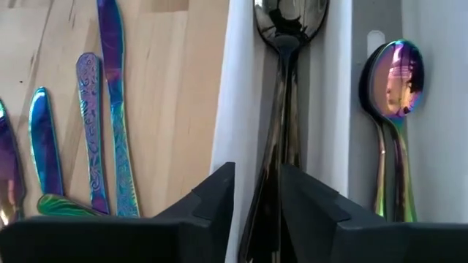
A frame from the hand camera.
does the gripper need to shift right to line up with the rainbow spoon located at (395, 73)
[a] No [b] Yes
b
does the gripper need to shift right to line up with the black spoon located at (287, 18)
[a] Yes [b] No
a
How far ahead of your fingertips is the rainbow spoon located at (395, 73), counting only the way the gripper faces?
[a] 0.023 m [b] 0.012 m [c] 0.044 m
c
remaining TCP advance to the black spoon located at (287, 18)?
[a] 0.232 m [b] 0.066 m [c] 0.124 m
b
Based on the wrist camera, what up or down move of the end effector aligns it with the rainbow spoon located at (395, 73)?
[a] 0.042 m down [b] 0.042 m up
b
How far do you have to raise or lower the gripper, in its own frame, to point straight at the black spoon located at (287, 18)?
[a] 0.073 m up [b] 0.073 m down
a
